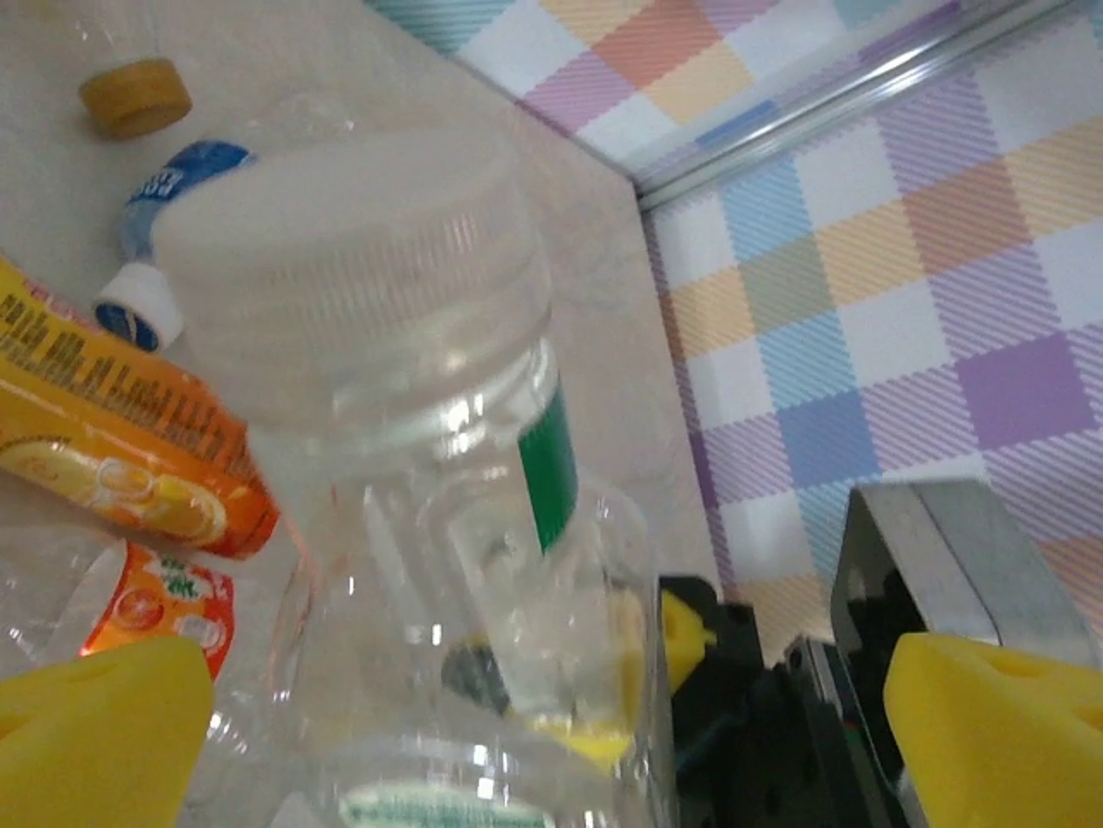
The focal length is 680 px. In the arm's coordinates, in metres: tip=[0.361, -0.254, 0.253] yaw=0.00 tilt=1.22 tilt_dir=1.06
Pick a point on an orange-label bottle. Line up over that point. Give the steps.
Orange-label bottle: pixel (121, 449)
Spot straight below the gripper: left of the picture
Offset right in the picture ≈ -0.005 m, ignoring height (the point only appears right of the landing spot because of the viewpoint)
Offset up in the picture ≈ 0.085 m
Picture right, in the arm's axes = (cos(yaw), sin(yaw)) = (cos(0.00), sin(0.00)) = (1.000, 0.000)
Picture up, in the arm's axes = (-sin(yaw), cos(yaw)) = (0.000, 1.000)
Move = offset right * picture right + offset up * picture up = -0.005 * (1.000, 0.000) + 0.085 * (0.000, 1.000) = (-0.005, 0.085) m
New position = tip + move = (0.361, -0.254) + (-0.005, 0.085) = (0.356, -0.169) m
Length of the move = sqrt((-0.005)^2 + 0.085^2) = 0.085 m
Lined up before moving (within 0.02 m)? 0.085 >= 0.02, so no
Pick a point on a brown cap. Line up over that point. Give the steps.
Brown cap: pixel (137, 95)
Spot straight below the gripper: left of the picture
Offset right in the picture ≈ -0.038 m, ignoring height (the point only appears right of the landing spot because of the viewpoint)
Offset up in the picture ≈ 0.239 m
Picture right, in the arm's axes = (cos(yaw), sin(yaw)) = (cos(0.00), sin(0.00)) = (1.000, 0.000)
Picture up, in the arm's axes = (-sin(yaw), cos(yaw)) = (0.000, 1.000)
Move = offset right * picture right + offset up * picture up = -0.038 * (1.000, 0.000) + 0.239 * (0.000, 1.000) = (-0.038, 0.239) m
New position = tip + move = (0.361, -0.254) + (-0.038, 0.239) = (0.323, -0.015) m
Length of the move = sqrt((-0.038)^2 + 0.239^2) = 0.242 m
Lined up before moving (within 0.02 m)? 0.242 >= 0.02, so no
